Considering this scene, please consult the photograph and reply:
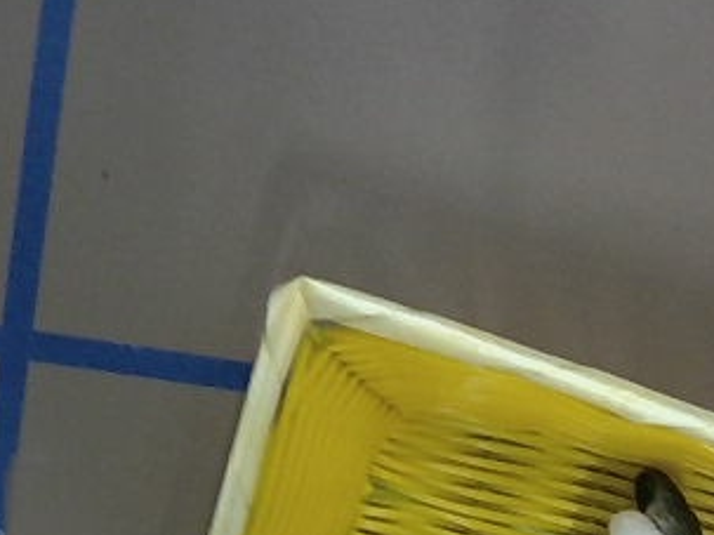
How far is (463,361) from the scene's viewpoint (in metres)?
0.28

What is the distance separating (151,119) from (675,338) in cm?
17.8

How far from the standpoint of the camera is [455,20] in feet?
1.11

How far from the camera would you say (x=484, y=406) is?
0.32 metres

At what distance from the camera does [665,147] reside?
1.123 feet

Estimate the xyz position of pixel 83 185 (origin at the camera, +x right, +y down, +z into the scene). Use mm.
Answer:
(-85, -25, 342)

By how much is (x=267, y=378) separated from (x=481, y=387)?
0.06 metres

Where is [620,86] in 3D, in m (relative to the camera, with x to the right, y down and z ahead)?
(0.081, -0.055, 0.341)

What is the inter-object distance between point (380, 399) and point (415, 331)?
0.181ft

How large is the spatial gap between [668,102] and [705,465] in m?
0.11

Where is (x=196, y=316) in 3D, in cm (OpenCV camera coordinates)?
(-5.1, 1.6, 34.4)

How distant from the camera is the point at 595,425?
0.30 metres

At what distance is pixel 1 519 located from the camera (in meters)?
0.35

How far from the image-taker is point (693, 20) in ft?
1.12

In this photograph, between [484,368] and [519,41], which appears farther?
[519,41]

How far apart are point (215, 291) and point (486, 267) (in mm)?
86

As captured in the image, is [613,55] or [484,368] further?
[613,55]

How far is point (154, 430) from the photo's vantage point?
1.136 feet

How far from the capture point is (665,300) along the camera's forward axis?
13.56 inches

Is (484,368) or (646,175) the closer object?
(484,368)

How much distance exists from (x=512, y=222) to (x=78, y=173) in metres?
0.14
